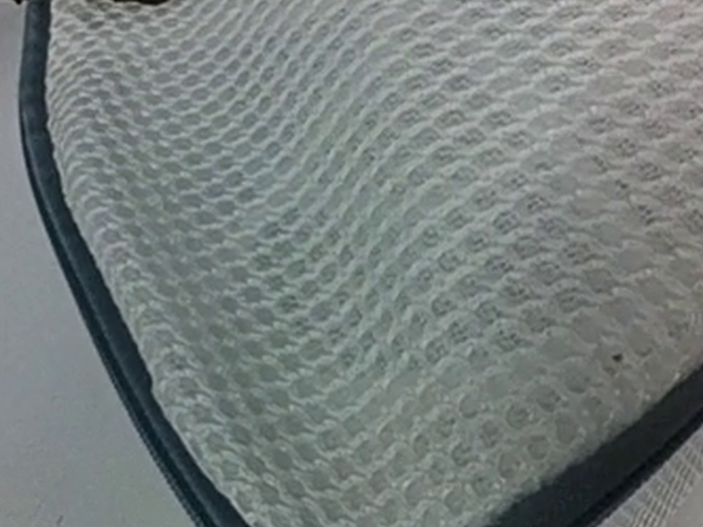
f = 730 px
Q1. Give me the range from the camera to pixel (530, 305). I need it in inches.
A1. about 3.6 inches

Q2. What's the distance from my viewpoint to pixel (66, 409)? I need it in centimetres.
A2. about 26.6 centimetres

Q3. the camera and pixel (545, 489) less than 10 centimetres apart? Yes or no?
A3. yes

